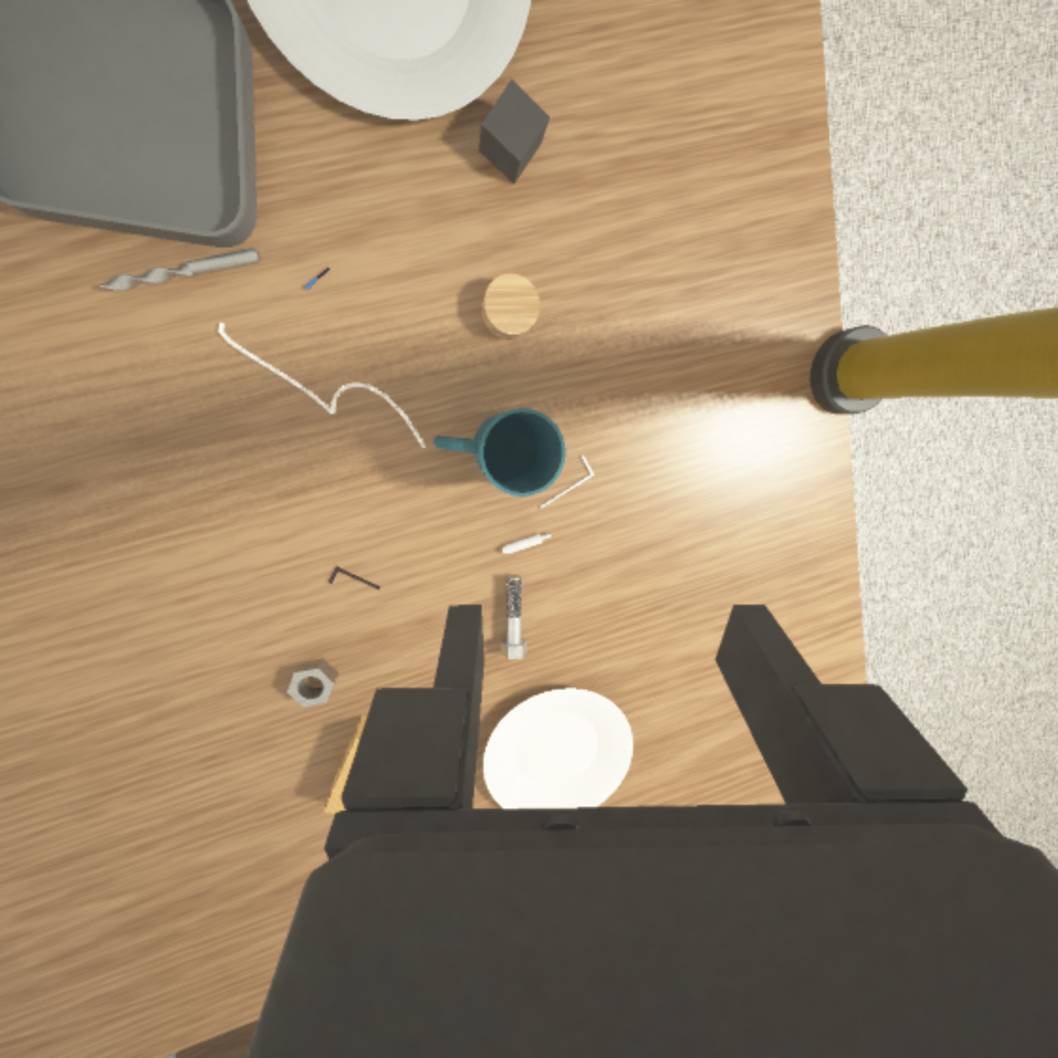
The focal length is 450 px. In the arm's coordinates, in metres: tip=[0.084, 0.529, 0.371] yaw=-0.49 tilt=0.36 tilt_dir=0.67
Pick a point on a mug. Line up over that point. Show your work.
Mug: pixel (514, 450)
Spot straight below the gripper: (490, 482)
Error right in the image ≈ 0.025 m
Error up in the image ≈ 0.032 m
Image right, in the arm's axes = (cos(yaw), sin(yaw)) = (cos(-0.49), sin(-0.49)) = (0.882, -0.471)
Image up, in the arm's axes = (-sin(yaw), cos(yaw)) = (0.471, 0.882)
Move = error right × image right + error up × image up = 0.025 × (0.882, -0.471) + 0.032 × (0.471, 0.882) = (0.037, 0.016) m
Goal = tip + move = (0.084, 0.529) + (0.037, 0.016) = (0.121, 0.545) m
Distance to move = √(0.037² + 0.016²) = 0.040 m
Lined up already (within 0.02 m)? 0.040 ≥ 0.02, so no
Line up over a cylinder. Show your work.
Cylinder: pixel (511, 307)
Spot straight below the gripper: (490, 482)
Error right in the image ≈ 0.018 m
Error up in the image ≈ 0.158 m
Image right, in the arm's axes = (cos(yaw), sin(yaw)) = (cos(-0.49), sin(-0.49)) = (0.882, -0.471)
Image up, in the arm's axes = (-sin(yaw), cos(yaw)) = (0.471, 0.882)
Move = error right × image right + error up × image up = 0.018 × (0.882, -0.471) + 0.158 × (0.471, 0.882) = (0.090, 0.131) m
Goal = tip + move = (0.084, 0.529) + (0.090, 0.131) = (0.174, 0.660) m
Distance to move = √(0.090² + 0.131²) = 0.159 m
Lined up already (within 0.02 m)? 0.159 ≥ 0.02, so no
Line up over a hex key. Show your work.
Hex key: pixel (573, 484)
Spot straight below the gripper: (490, 482)
Error right in the image ≈ 0.086 m
Error up in the image ≈ -0.003 m
Image right, in the arm's axes = (cos(yaw), sin(yaw)) = (cos(-0.49), sin(-0.49)) = (0.882, -0.471)
Image up, in the arm's axes = (-sin(yaw), cos(yaw)) = (0.471, 0.882)
Move = error right × image right + error up × image up = 0.086 × (0.882, -0.471) + (-0.003) × (0.471, 0.882) = (0.074, -0.043) m
Goal = tip + move = (0.084, 0.529) + (0.074, -0.043) = (0.158, 0.486) m
Distance to move = √(0.074² + (-0.043)²) = 0.086 m
Lined up already (within 0.02 m)? 0.086 ≥ 0.02, so no
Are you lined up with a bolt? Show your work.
Bolt: pixel (512, 637)
Spot straight below the gripper: (490, 482)
Error right in the image ≈ 0.020 m
Error up in the image ≈ -0.161 m
Image right, in the arm's axes = (cos(yaw), sin(yaw)) = (cos(-0.49), sin(-0.49)) = (0.882, -0.471)
Image up, in the arm's axes = (-sin(yaw), cos(yaw)) = (0.471, 0.882)
Move = error right × image right + error up × image up = 0.020 × (0.882, -0.471) + (-0.161) × (0.471, 0.882) = (-0.058, -0.151) m
Goal = tip + move = (0.084, 0.529) + (-0.058, -0.151) = (0.026, 0.378) m
Distance to move = √((-0.058)² + (-0.151)²) = 0.162 m
Lined up (within 0.02 m)? 0.162 ≥ 0.02, so no
